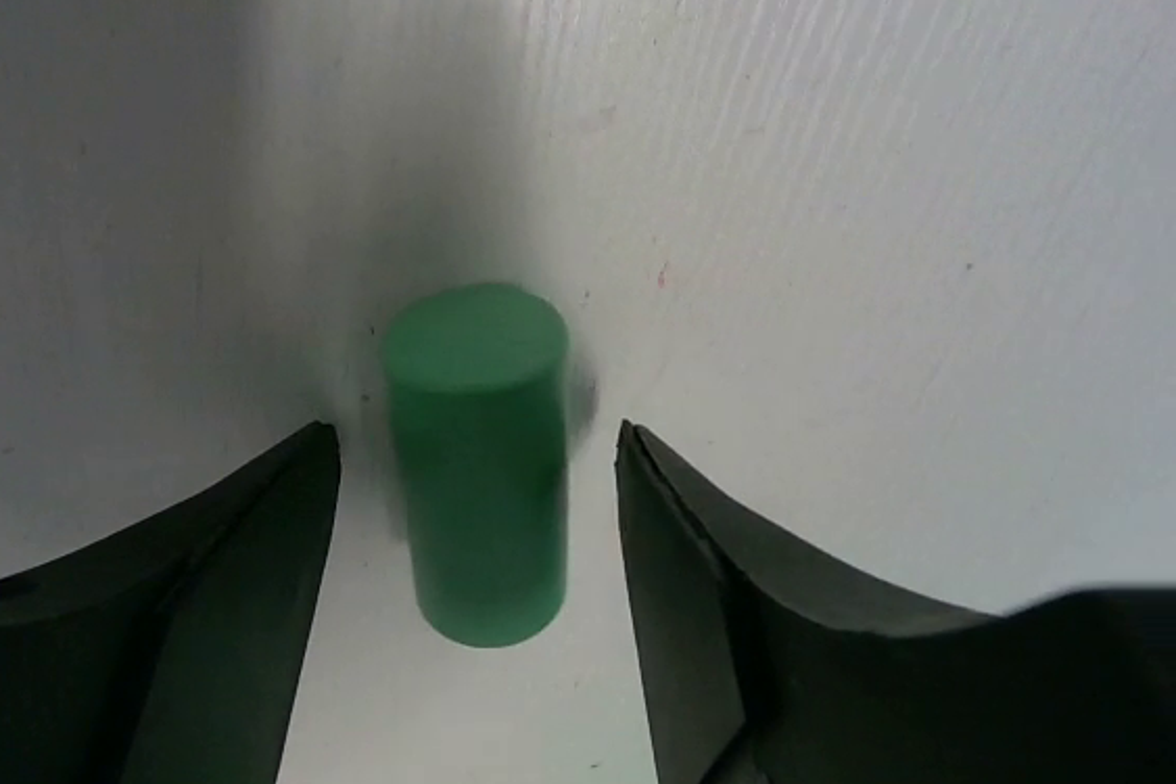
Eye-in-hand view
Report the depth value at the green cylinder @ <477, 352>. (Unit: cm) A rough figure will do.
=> 12 cm
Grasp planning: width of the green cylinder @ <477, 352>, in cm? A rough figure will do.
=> 3 cm
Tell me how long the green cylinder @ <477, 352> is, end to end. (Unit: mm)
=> 63 mm
